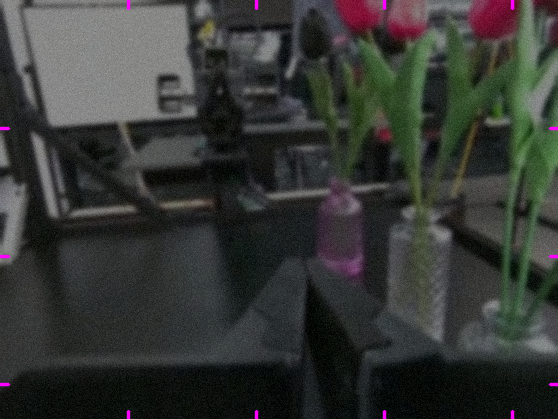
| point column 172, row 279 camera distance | 0.527 meters |
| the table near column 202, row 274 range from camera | 0.539 meters |
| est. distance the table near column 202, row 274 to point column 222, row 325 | 0.134 meters |
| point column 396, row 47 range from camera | 0.366 meters |
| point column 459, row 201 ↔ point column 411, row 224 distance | 0.427 meters |
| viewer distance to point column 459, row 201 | 0.711 meters |
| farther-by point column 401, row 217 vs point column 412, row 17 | 0.384 meters |
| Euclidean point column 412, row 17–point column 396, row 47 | 0.030 meters |
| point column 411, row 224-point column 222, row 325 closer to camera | point column 411, row 224 |
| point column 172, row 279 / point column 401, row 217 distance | 0.436 meters |
